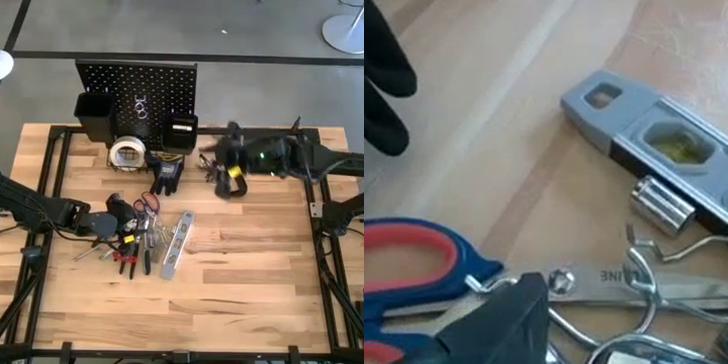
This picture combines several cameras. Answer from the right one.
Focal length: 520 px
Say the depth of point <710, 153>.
approx. 23.7 cm

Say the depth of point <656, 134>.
approx. 24.6 cm

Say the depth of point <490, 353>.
approx. 7.2 cm

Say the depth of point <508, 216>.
approx. 23.2 cm

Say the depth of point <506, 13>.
approx. 31.4 cm

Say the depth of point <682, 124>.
approx. 24.6 cm

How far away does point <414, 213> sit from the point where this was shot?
approx. 23.3 cm

